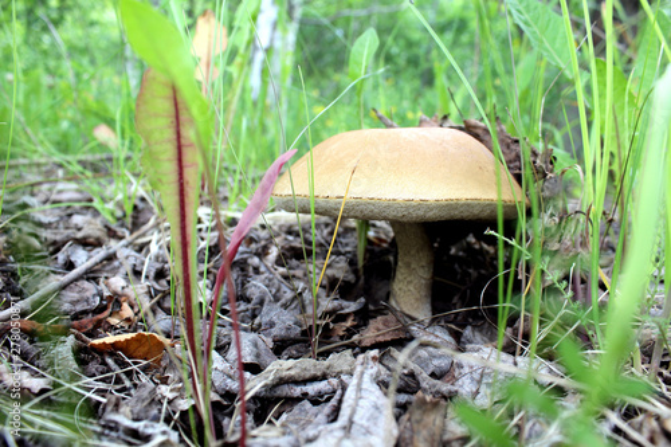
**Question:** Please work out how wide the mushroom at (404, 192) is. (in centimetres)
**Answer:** 9cm.

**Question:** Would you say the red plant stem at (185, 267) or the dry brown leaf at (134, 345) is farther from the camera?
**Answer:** The dry brown leaf.

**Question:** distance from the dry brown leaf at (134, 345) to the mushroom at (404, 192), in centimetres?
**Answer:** 11cm.

